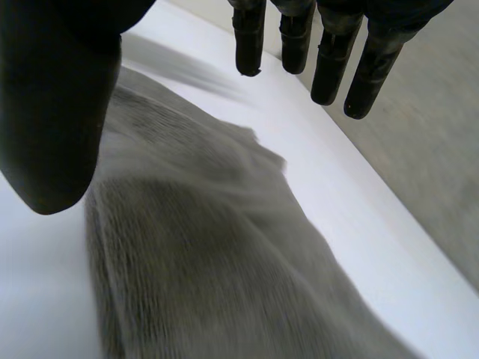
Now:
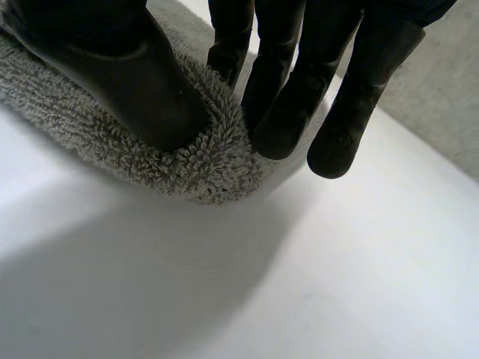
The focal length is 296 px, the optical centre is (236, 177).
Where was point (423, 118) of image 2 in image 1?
out of view
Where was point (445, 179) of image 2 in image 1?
out of view
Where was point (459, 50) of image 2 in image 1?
out of view
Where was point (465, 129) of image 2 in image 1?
out of view
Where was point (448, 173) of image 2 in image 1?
out of view
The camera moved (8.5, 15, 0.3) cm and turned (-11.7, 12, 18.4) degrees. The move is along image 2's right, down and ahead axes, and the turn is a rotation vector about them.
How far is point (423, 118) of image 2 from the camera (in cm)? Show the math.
In image 1: out of view, so can't triangulate
Estimated depth ≈ 56.1 cm
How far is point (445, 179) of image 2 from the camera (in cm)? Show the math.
In image 1: out of view, so can't triangulate
Estimated depth ≈ 49.3 cm
